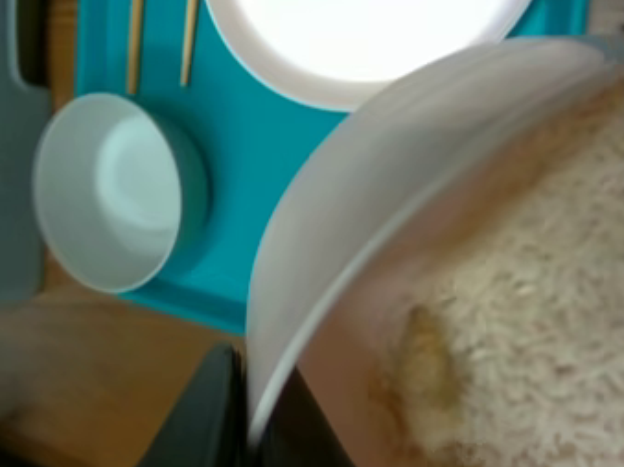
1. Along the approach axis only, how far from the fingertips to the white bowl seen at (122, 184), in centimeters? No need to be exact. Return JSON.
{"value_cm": 29}
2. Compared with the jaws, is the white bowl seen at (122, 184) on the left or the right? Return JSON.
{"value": "left"}
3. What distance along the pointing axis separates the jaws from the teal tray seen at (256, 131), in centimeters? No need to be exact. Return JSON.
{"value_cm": 26}
